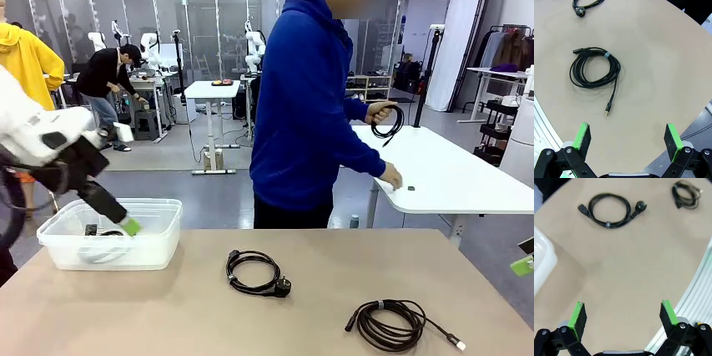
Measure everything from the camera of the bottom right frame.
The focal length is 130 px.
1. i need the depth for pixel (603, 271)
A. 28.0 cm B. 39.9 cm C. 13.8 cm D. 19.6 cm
B. 39.9 cm
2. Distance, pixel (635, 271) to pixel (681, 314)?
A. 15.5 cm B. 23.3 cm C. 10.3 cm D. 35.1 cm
D. 35.1 cm
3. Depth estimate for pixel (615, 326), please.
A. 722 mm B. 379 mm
B. 379 mm
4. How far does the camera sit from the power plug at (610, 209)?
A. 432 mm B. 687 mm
A. 432 mm
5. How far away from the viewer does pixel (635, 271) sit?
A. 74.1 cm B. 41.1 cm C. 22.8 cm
B. 41.1 cm
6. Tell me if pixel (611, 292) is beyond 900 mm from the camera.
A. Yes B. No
B. No
